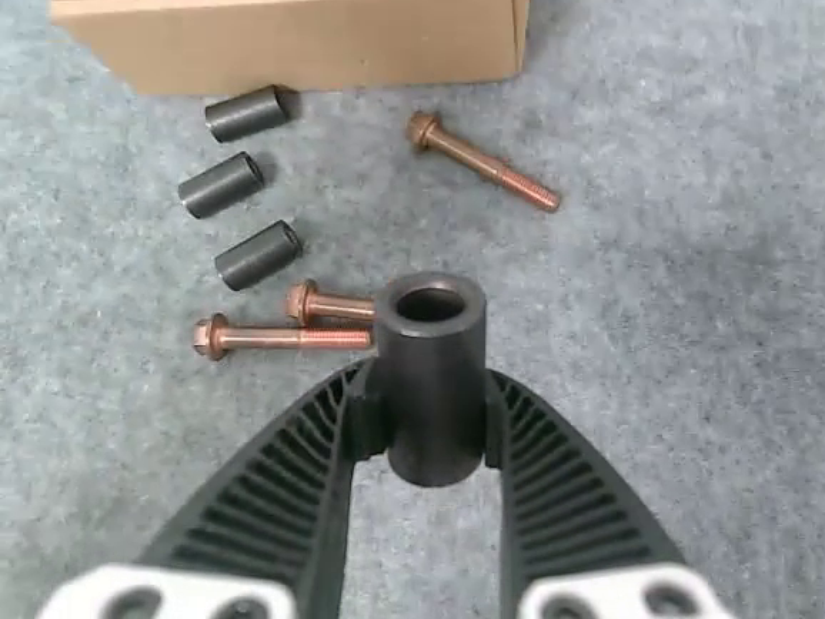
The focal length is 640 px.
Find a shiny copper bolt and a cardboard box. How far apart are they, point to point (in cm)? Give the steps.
Shiny copper bolt: at (426, 133), depth ≈ 28.5 cm
Cardboard box: at (189, 13), depth ≈ 25.1 cm
Gap across the image ≈ 9.8 cm
Depth gap = 28.5 - 25.1 = 3.4 cm
Distance = √(gap across the image² + depth gap²) = √(9.8² + 3.4²) = 10.4 cm
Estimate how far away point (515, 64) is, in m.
0.286
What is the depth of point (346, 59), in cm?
28.3
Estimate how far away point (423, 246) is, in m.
0.287
